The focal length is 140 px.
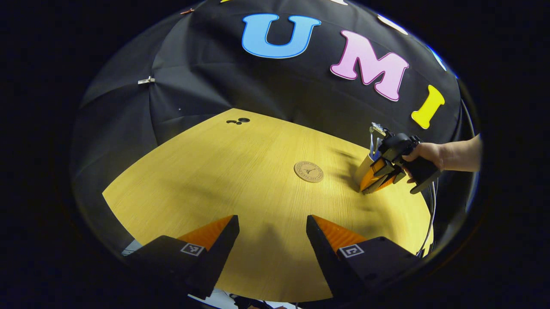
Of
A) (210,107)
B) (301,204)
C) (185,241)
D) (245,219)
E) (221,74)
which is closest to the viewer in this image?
(185,241)

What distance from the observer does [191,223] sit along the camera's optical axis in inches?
7.07

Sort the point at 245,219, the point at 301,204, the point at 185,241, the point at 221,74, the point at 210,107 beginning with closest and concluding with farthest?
the point at 185,241 < the point at 245,219 < the point at 301,204 < the point at 221,74 < the point at 210,107

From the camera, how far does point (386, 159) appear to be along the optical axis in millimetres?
238

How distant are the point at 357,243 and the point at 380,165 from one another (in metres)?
0.261

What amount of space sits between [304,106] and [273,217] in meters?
0.535

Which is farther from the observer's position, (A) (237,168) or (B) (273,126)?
(B) (273,126)

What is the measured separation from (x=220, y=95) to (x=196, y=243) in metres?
0.718

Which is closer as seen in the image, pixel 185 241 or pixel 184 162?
pixel 185 241

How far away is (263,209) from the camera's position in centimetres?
24.6

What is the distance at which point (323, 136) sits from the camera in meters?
0.614

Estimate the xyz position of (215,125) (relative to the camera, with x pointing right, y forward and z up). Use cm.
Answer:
(-23.2, 48.5, 14.2)

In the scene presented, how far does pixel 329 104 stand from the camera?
52.9 cm

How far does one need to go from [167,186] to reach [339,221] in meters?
0.379

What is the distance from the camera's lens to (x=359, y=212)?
0.891 ft

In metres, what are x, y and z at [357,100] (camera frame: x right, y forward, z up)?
(0.357, 0.469, 0.281)

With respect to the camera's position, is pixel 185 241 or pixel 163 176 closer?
pixel 185 241

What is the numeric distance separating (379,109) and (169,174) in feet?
2.633

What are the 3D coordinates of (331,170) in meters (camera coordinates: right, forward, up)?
(0.179, 0.404, -0.044)

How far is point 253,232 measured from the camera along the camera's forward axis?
0.653ft

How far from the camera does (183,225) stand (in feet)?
0.553

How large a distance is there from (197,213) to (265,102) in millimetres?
590

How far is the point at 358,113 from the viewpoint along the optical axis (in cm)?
51.2
